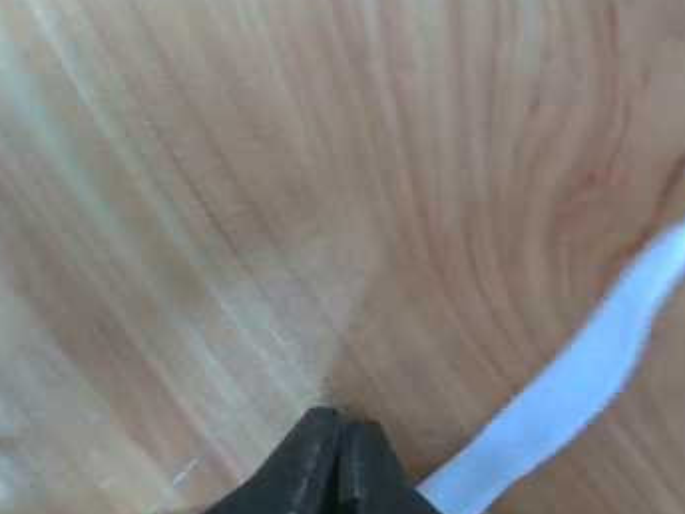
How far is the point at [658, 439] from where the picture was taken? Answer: 13.7 centimetres
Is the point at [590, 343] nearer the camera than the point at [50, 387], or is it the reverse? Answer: The point at [590, 343]
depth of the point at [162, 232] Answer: 14.3 centimetres
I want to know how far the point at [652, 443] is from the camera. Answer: 13.8 centimetres
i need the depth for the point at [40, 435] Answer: 16.7 centimetres
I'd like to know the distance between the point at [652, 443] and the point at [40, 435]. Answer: 11.4 centimetres
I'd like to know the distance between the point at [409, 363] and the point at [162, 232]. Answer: 4.6 centimetres
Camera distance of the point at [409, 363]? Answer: 14.2 centimetres
